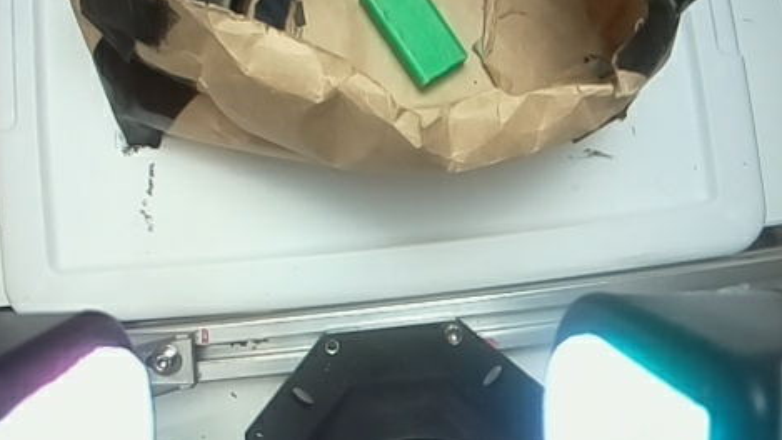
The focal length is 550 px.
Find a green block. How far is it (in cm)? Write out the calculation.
Location: (411, 24)
Edges: (387, 44), (438, 9)
Size in the image = √((438 − 387)² + (44 − 9)²) = 62 px
Physical size ≈ 3.2 cm
Distance from the camera = focal length × physical size / size in the image = 550 × 3.2 / 62 = 28.4 cm
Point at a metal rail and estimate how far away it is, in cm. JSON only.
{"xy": [259, 352], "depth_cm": 28.8}
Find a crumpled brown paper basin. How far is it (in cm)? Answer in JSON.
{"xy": [325, 100], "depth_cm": 17.9}
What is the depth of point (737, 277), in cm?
28.2
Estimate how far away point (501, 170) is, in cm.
29.1
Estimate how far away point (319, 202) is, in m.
0.29
